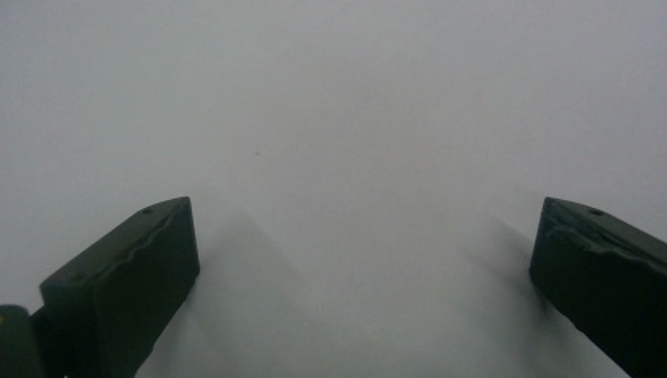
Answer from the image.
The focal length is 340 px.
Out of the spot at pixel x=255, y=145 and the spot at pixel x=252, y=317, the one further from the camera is the spot at pixel x=255, y=145.
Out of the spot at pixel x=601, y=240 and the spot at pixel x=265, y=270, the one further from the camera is the spot at pixel x=265, y=270.
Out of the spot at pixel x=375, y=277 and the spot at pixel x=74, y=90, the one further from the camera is the spot at pixel x=74, y=90.
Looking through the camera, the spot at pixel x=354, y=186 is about 0.11 m away.
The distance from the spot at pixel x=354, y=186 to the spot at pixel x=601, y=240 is 0.06 m.
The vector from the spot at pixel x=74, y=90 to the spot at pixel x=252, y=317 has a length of 0.11 m.
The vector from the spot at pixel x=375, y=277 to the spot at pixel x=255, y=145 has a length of 0.06 m.
